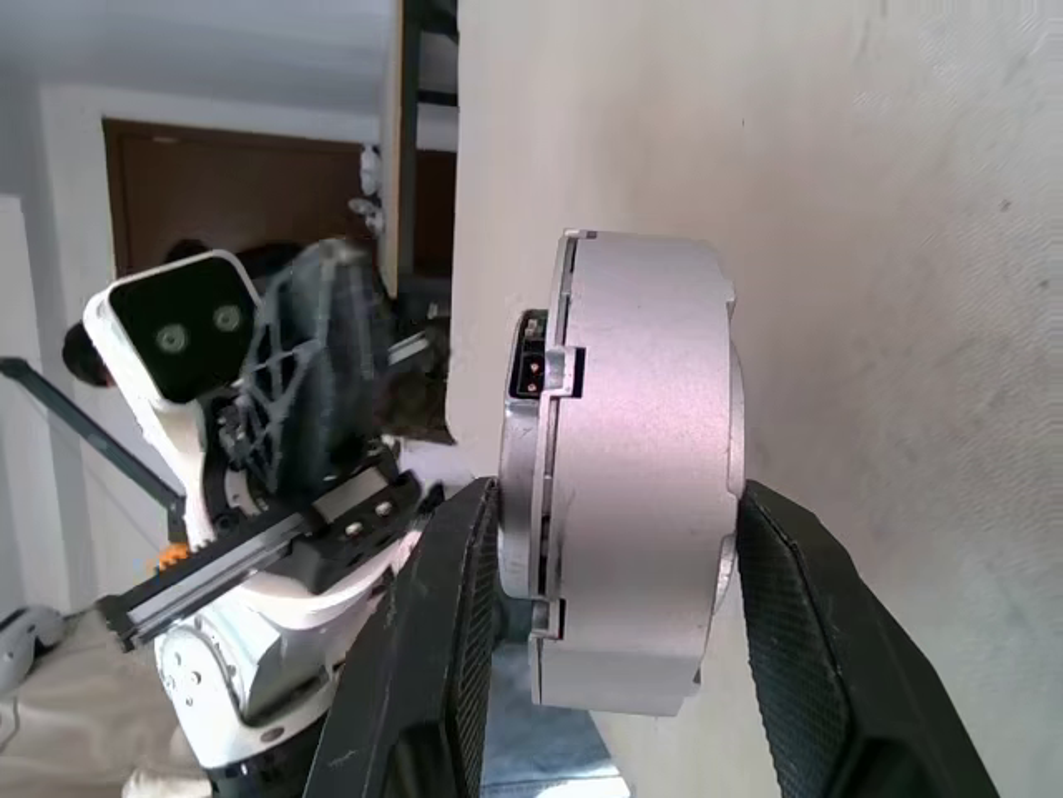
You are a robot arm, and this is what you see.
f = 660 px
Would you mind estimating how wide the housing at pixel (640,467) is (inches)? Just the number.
1.3
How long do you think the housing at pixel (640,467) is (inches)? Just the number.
3.0
